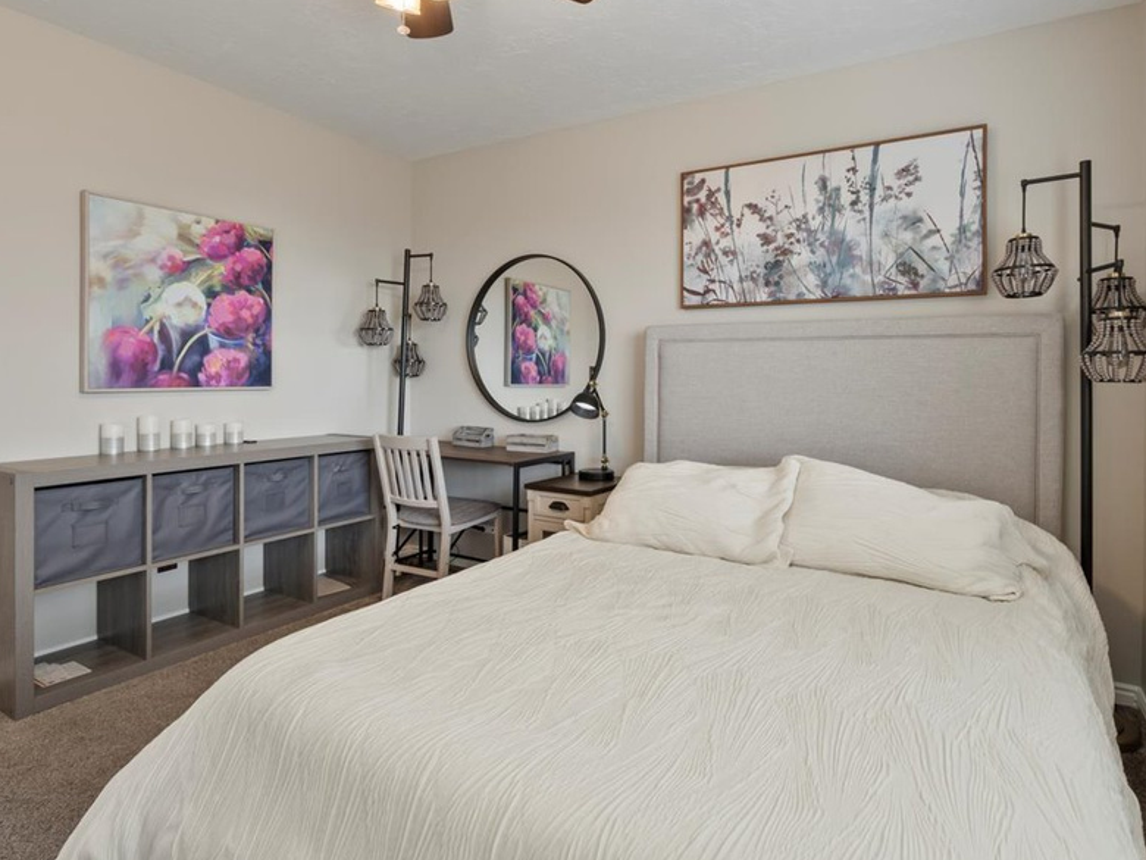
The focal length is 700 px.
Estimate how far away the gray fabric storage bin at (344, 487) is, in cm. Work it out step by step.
Edge pixels: (344, 452), (344, 521)
True size ≈ 35.3 cm
Size in pixels = 521 - 452 = 69 px
Distance from the camera = focal length * true size / size in pixels = 700 * 35.3 / 69 = 358.1 cm
